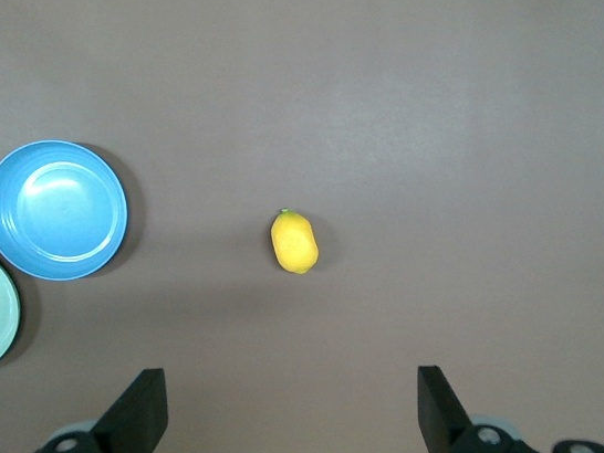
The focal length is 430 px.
spatial distance the lemon @ (294, 242) to the blue plate @ (55, 210) (centimetres): 35.2
the blue plate @ (55, 210) observed depth (centimetres): 62.7
pixel (253, 383) range from camera (centimetres): 66.0
viewer distance to pixel (448, 209) (centimetres): 61.9
spatial distance pixel (101, 298) to pixel (93, 314) (centimetres): 2.7
depth reading for pixel (93, 314) (centimetres): 65.4
lens-to-pixel (523, 274) distance (centimetres): 62.8
